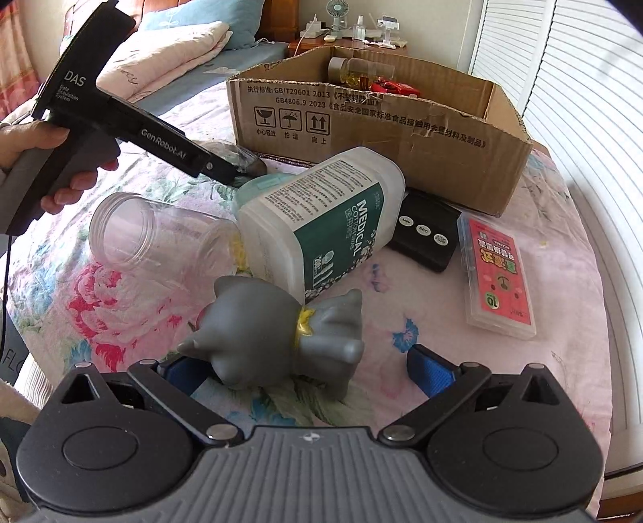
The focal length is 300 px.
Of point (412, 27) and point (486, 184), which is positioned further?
point (412, 27)

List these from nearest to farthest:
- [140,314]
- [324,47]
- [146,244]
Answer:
[140,314]
[146,244]
[324,47]

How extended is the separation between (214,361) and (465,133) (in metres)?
0.207

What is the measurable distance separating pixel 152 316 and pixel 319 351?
0.114 meters

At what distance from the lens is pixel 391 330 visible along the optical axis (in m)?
0.163

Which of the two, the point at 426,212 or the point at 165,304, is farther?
the point at 426,212

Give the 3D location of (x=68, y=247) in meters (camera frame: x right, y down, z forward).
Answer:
(-0.213, -0.025, 0.199)

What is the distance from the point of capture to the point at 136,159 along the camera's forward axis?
27.9 centimetres

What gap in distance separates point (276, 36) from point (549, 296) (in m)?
1.417

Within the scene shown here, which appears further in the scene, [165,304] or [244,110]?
[244,110]

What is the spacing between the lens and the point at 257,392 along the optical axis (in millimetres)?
140

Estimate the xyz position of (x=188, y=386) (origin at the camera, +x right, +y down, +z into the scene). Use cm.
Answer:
(-4.8, 4.3, 10.4)

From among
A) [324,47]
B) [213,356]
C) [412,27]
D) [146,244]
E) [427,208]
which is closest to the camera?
[213,356]

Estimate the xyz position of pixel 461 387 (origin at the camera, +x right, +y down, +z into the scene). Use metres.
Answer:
(0.042, 0.031, 0.073)

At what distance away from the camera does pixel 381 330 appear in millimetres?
163

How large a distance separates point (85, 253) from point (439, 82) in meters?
0.469

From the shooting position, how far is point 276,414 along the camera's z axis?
13.4 centimetres

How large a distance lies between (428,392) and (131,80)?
927 millimetres

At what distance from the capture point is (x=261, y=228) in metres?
0.131

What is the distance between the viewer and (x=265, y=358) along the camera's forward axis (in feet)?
0.353

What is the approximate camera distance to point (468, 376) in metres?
0.079

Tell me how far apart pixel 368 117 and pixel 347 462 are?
216 mm

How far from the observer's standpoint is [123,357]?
0.146m
